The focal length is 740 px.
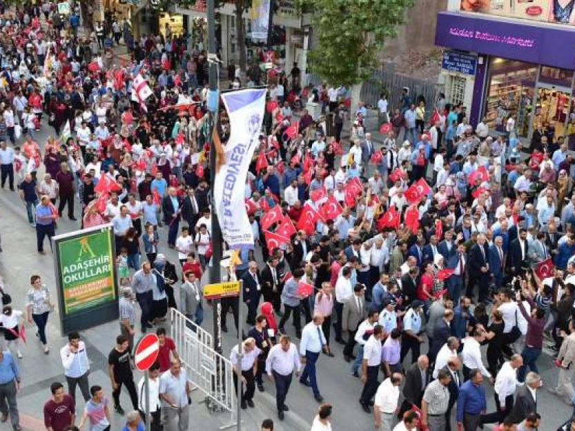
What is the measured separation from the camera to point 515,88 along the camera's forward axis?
82.4 feet

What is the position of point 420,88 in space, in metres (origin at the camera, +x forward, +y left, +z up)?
(26.38, -4.70, 4.51)

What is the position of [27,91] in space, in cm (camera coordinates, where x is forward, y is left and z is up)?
(2609, 916, 437)

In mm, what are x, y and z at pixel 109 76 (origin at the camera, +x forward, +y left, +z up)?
(28372, 6814, 5334)

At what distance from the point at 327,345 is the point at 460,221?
423cm

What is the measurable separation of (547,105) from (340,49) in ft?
23.2

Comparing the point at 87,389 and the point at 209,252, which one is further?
the point at 209,252

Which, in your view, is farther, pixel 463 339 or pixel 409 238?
pixel 409 238

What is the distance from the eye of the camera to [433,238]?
1385 centimetres

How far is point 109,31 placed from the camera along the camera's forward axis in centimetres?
4239

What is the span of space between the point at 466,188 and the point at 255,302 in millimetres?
7090

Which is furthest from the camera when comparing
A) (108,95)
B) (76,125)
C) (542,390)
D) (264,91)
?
(108,95)

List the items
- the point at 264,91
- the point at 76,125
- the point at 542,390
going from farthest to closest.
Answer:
the point at 76,125, the point at 542,390, the point at 264,91

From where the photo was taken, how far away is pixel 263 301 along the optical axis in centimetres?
1410

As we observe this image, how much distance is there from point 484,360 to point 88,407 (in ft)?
21.6

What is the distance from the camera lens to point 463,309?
1162cm

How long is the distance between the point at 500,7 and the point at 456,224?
11925mm

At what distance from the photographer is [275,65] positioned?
32498mm

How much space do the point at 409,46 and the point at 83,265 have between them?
72.4 feet

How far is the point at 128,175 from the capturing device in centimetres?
1853

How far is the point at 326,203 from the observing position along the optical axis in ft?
49.9

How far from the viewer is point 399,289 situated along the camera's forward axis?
12.5 metres

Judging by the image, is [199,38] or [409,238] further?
[199,38]
